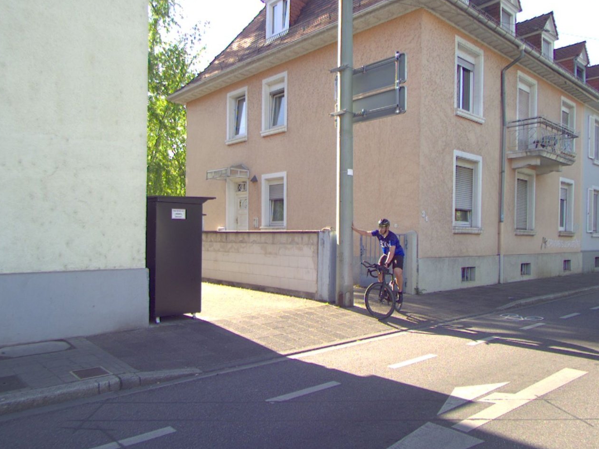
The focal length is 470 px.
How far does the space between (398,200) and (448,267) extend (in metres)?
2.30

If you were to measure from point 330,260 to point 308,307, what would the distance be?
1290 millimetres

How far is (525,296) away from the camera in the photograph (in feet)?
40.1

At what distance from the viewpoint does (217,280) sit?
12.9 meters

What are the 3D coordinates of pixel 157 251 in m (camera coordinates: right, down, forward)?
(-2.23, 0.40, 7.18)

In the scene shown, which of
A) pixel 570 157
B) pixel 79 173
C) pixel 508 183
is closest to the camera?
pixel 79 173

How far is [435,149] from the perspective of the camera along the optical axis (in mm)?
12911

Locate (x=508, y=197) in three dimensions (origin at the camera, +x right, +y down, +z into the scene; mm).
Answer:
(6815, -856, 16043)

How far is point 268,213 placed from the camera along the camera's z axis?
1692 cm

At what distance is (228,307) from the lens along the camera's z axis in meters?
8.83

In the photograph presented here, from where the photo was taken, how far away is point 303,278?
10.5 metres

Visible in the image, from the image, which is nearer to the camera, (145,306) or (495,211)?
(145,306)

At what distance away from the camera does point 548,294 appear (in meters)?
12.8

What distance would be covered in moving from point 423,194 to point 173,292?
7.53m

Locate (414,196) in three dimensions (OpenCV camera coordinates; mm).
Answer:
(2967, -708, 12596)

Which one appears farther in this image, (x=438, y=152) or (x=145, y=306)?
(x=438, y=152)

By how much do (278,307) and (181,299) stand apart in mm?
2159

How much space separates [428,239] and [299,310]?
529 centimetres

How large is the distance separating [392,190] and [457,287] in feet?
10.6

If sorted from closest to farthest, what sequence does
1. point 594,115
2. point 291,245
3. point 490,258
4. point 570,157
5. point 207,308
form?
point 207,308, point 291,245, point 490,258, point 570,157, point 594,115

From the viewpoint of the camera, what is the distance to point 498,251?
50.8 ft

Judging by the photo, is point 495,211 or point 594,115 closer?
point 495,211

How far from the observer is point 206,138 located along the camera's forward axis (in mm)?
19606
